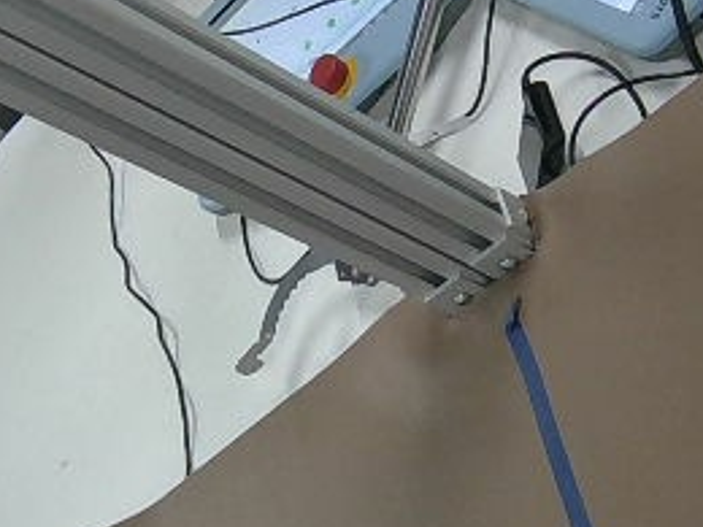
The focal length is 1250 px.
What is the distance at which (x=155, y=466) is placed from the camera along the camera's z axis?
1.006 m

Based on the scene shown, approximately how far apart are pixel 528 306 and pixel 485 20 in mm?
323

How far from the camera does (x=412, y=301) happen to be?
26.69 inches

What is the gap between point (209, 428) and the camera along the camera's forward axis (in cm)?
97.0

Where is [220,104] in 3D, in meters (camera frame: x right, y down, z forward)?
(-0.054, -0.066, 0.518)

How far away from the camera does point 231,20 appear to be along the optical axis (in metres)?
1.089

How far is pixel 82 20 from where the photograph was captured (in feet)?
1.541

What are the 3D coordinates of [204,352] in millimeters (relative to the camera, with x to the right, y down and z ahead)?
(-119, 72, 1011)

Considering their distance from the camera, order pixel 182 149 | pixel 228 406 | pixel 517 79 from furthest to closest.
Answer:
pixel 228 406
pixel 517 79
pixel 182 149

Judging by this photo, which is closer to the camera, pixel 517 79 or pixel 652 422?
pixel 652 422

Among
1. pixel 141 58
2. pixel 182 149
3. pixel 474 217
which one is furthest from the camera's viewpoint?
pixel 474 217

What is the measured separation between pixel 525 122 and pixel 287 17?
322 mm

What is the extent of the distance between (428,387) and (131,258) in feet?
1.828

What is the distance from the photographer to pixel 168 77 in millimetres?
501

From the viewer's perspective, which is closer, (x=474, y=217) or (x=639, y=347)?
(x=639, y=347)

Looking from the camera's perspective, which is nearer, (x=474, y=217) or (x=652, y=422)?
(x=652, y=422)

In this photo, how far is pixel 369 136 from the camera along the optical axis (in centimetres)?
56.1

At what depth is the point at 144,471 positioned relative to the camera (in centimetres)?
101.6

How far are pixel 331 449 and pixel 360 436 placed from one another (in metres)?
0.024

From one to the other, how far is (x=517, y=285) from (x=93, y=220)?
691 millimetres

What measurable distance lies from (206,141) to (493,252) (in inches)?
6.47

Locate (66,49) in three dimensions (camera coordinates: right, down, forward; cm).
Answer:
(-10.8, -8.1, 47.7)

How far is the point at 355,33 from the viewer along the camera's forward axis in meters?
0.941
